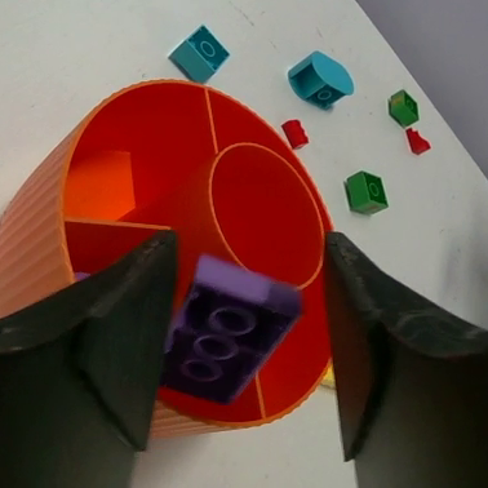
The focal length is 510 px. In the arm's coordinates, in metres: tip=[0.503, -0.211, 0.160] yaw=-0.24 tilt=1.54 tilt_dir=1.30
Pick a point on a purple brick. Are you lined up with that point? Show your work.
Purple brick: pixel (231, 329)
Spot straight below the gripper: (50, 353)
Offset right in the picture: about 0.000 m
Offset up in the picture: about -0.025 m (measured in the arm's xy plane; from this camera angle, the point appears above the landing spot)
Picture right, in the arm's axes = (cos(yaw), sin(yaw)) = (cos(-0.24), sin(-0.24)) = (0.971, -0.238)
Picture up, in the arm's axes = (-sin(yaw), cos(yaw)) = (0.238, 0.971)
Move = offset right * picture right + offset up * picture up = 0.000 * (0.971, -0.238) + (-0.025) * (0.238, 0.971) = (-0.006, -0.024) m
New position = tip + move = (0.503, -0.211) + (-0.006, -0.024) = (0.497, -0.235) m
Length of the move = sqrt((-0.006)^2 + (-0.024)^2) = 0.025 m
Lined up (within 0.02 m)? 0.025 >= 0.02, so no
